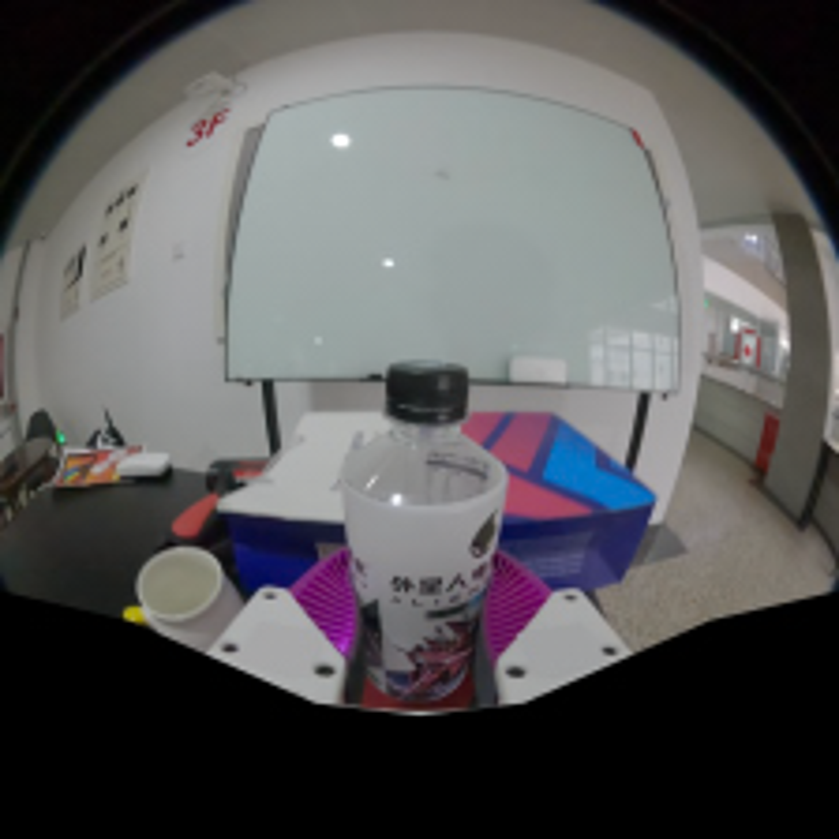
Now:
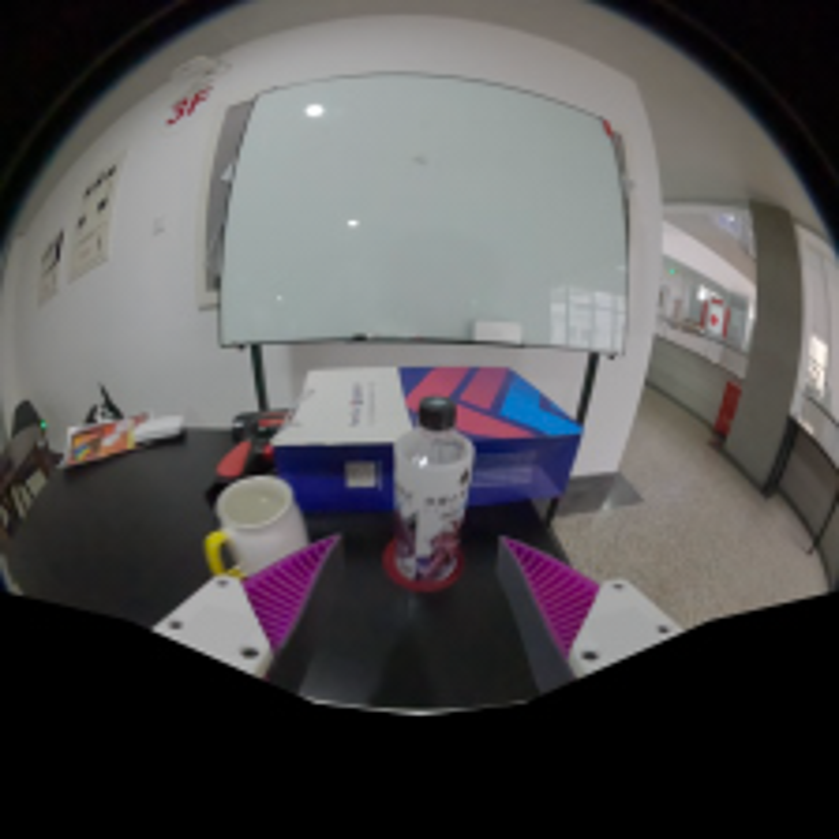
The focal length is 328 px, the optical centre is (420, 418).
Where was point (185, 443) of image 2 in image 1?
[169, 483]
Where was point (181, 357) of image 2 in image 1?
[199, 391]
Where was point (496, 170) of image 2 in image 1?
[527, 183]
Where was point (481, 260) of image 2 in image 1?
[517, 285]
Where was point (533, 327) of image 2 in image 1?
[575, 367]
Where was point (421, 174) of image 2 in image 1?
[444, 189]
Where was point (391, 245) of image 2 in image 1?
[413, 269]
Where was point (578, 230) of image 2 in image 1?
[622, 250]
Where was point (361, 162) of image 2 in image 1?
[377, 179]
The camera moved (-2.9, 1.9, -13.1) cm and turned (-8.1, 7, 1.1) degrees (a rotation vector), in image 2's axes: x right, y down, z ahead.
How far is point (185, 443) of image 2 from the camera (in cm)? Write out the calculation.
Match in image 1: (169, 483)
Lens distortion: too large to triangulate
Estimated depth ≈ 52.2 cm
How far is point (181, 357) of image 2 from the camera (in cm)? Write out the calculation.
Match in image 1: (199, 391)
Lens distortion: too large to triangulate
Estimated depth ≈ 120.0 cm
